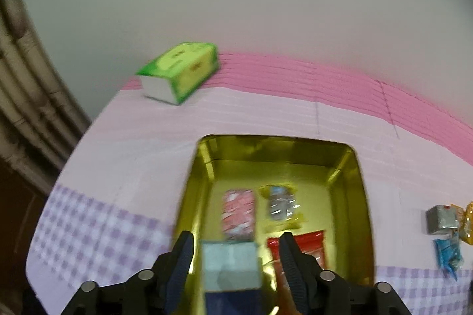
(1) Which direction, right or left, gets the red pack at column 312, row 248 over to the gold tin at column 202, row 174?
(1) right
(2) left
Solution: (2) left
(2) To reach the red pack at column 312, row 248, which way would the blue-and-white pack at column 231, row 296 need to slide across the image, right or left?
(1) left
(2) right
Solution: (2) right
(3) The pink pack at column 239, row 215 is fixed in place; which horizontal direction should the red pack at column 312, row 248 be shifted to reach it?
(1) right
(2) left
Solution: (2) left
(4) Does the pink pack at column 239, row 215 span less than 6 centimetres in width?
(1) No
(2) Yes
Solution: (2) Yes
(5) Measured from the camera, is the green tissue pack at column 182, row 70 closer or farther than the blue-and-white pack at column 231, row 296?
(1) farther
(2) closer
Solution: (1) farther
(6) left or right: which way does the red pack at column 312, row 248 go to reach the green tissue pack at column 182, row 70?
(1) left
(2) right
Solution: (1) left
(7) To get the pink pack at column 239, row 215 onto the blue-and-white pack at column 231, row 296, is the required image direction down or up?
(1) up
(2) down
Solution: (2) down
